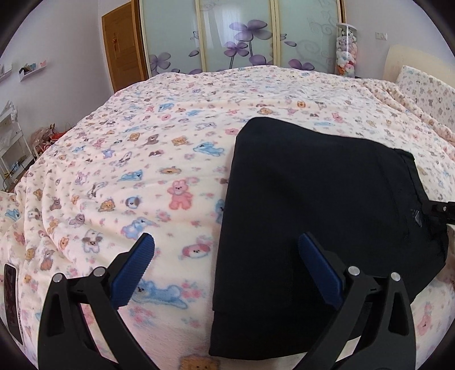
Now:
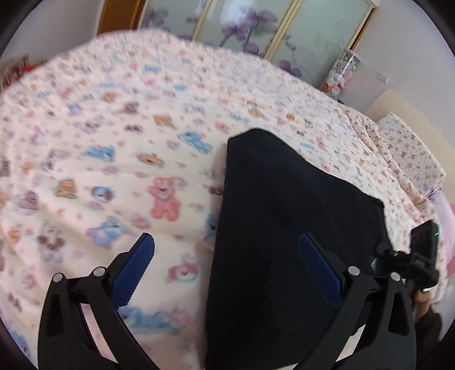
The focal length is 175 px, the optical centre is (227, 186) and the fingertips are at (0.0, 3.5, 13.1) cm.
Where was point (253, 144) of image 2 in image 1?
[252, 132]
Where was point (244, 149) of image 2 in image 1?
[244, 139]
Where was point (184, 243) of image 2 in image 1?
[197, 226]
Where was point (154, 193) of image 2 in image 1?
[171, 192]
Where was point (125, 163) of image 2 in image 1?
[150, 178]
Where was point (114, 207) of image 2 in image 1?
[142, 210]
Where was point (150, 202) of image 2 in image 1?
[168, 199]
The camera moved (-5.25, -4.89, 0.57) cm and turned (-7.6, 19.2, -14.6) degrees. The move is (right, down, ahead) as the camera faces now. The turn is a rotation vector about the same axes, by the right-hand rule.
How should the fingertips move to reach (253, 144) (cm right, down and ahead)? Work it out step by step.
In image 1: (252, 132)
Lens distortion: small
Corrected for the turn = (252, 132) rotated by (7.6, -19.2, 14.6) degrees = (210, 107)
Shift in x = 210 − 253 = -43 px
Pixels from centre = 210 − 227 = -17 px
Depth = (focal length × move right − pixels from centre × move ahead) ÷ shift = (175 × (-5.25) − (-17) × 0.57) ÷ (-43) = (-918.75 − (-9.69)) ÷ (-43) = -909.06 ÷ (-43) = 21.1 cm
Right of the camera = (x − centre x) × depth ÷ focal length = (253 − 227) × 21.1 ÷ 175 = 3.1 cm
Down from the camera = (y − centre y) × depth ÷ focal length = (144 − 186) × 21.1 ÷ 175 = -5.1 cm
Offset = (right, down, depth) − fingertips = (3.1, -5.1, 21.1) − (0.0, 3.5, 13.1) = (3.1, -8.6, 8.0) cm
Would the fingertips close on that exact spot? no
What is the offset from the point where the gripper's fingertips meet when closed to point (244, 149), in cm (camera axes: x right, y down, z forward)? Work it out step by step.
In image 1: (244, 139)
Lens distortion: small
Corrected for the turn = (244, 139) rotated by (7.6, -19.2, 14.6) degrees = (200, 111)
Shift in x = 200 − 244 = -44 px
Pixels from centre = 200 − 227 = -27 px
Depth = (focal length × move right − pixels from centre × move ahead) ÷ shift = (175 × (-5.25) − (-27) × 0.57) ÷ (-44) = (-918.75 − (-15.39)) ÷ (-44) = -903.36 ÷ (-44) = 20.5 cm
Right of the camera = (x − centre x) × depth ÷ focal length = (244 − 227) × 20.5 ÷ 175 = 2.0 cm
Down from the camera = (y − centre y) × depth ÷ focal length = (149 − 186) × 20.5 ÷ 175 = -4.3 cm
Offset = (right, down, depth) − fingertips = (2.0, -4.3, 20.5) − (0.0, 3.5, 13.1) = (2.0, -7.8, 7.4) cm
Would the fingertips close on that exact spot? no
